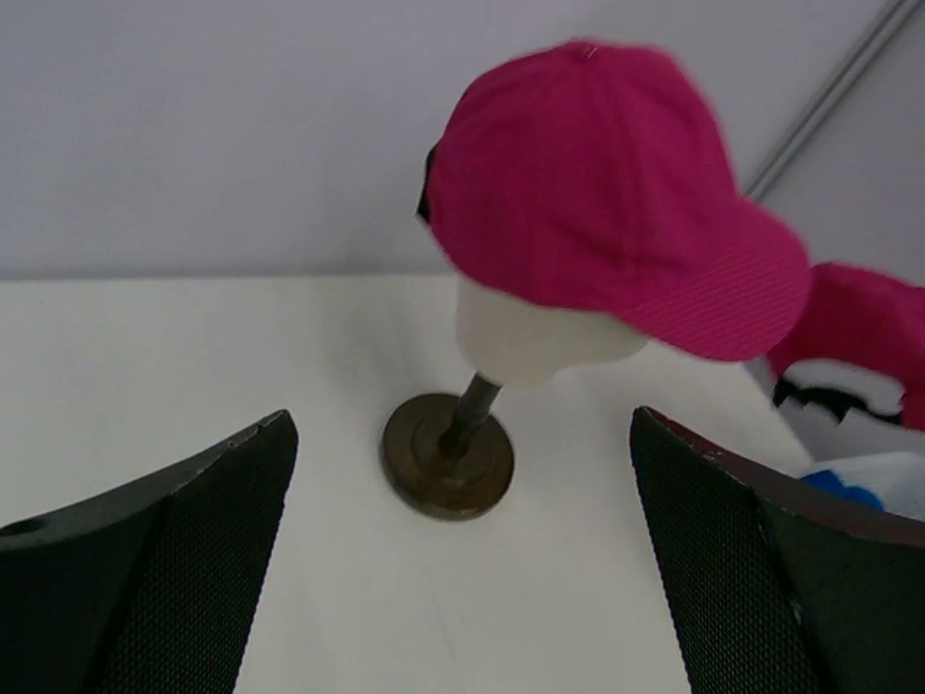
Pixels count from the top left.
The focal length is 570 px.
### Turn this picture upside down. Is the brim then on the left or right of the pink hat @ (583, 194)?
left

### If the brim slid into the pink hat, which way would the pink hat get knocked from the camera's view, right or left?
left

